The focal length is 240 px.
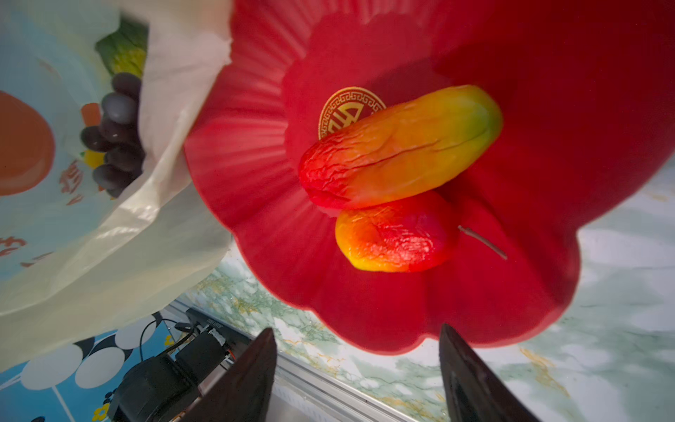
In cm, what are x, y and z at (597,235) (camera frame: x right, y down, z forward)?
(12.3, 1.5, 12.0)

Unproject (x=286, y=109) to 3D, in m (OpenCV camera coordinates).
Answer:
(-0.053, -0.069, 0.181)

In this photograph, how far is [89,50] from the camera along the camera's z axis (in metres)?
0.205

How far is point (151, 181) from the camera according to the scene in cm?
11.0

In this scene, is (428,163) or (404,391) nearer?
(428,163)

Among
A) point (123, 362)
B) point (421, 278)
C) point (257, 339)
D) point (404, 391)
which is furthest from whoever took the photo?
point (123, 362)

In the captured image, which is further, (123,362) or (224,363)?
(123,362)

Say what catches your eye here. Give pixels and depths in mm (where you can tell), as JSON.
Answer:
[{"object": "small fruit", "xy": [394, 234], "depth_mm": 123}, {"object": "red flower-shaped plate", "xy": [262, 225], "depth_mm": 199}, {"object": "long fruit", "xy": [401, 146], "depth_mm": 106}, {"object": "plastic bag", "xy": [127, 255]}]

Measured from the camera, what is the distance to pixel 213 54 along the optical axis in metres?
0.091

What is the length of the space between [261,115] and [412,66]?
11.8cm

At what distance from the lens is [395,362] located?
235 mm

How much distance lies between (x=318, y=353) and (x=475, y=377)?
28.3 centimetres

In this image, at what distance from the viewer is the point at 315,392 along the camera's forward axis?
0.347m

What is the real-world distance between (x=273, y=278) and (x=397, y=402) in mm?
194

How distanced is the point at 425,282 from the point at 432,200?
0.053 m

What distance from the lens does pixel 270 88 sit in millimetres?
176

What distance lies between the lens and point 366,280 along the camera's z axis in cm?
17.8

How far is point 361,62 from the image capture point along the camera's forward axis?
0.464 feet
